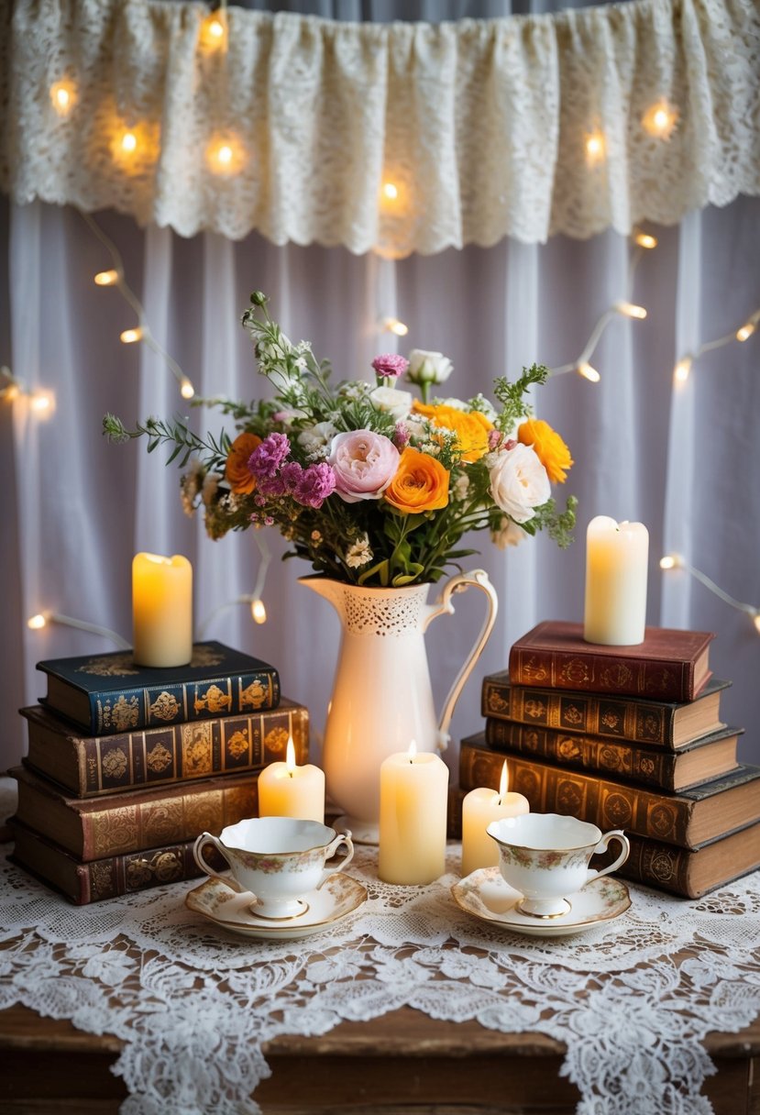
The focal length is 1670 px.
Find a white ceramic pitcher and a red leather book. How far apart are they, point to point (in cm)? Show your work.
White ceramic pitcher: pixel (384, 686), depth ≈ 139.3 cm
Red leather book: pixel (611, 665), depth ≈ 134.7 cm
Gap in the image plane ≈ 18.4 cm
Depth gap = 139.3 - 134.7 = 4.6 cm
Distance = sqrt(gap in the image plane^2 + depth gap^2) = sqrt(18.4^2 + 4.6^2) = 19.0 cm
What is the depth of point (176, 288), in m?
1.720
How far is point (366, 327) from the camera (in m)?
1.734
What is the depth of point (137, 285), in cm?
170.4
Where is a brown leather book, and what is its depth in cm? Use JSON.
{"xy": [163, 749], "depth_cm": 134.1}
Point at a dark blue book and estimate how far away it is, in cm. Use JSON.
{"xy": [157, 689], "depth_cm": 134.2}
